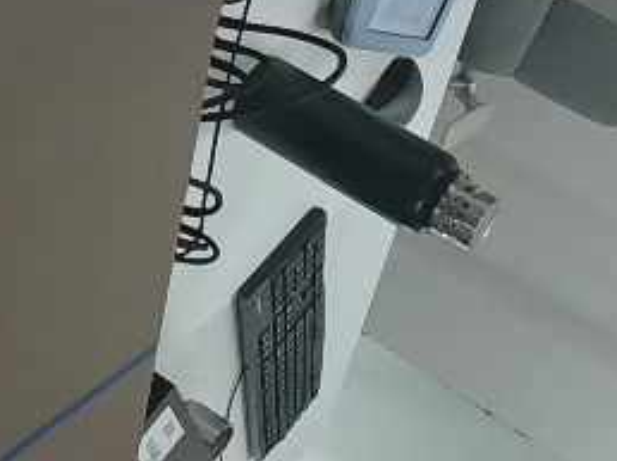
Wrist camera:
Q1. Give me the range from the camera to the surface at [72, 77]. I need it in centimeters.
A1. It's 52.8 cm away.

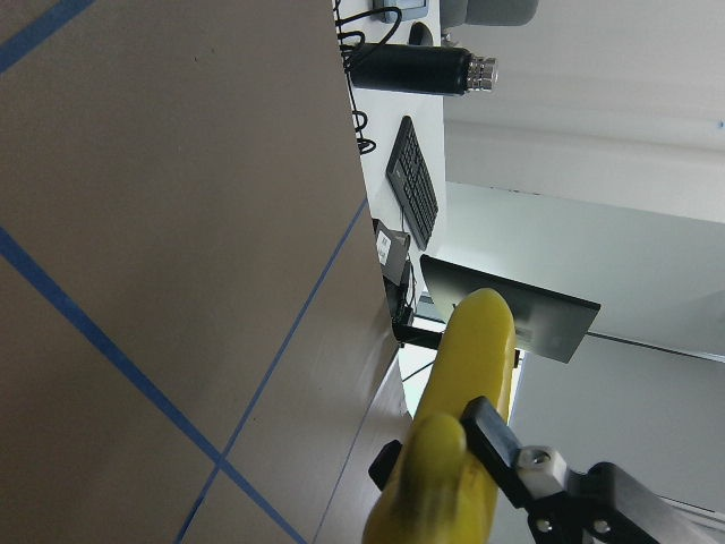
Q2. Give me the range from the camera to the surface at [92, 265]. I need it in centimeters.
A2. It's 33.4 cm away.

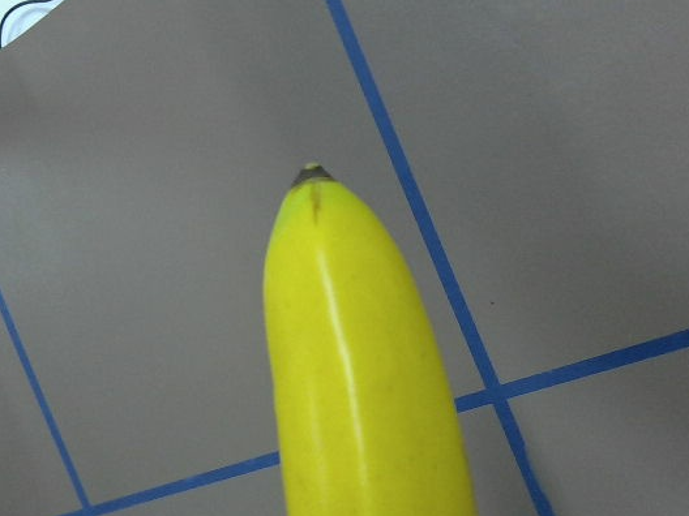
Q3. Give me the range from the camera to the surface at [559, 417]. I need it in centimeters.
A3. It's 38.3 cm away.

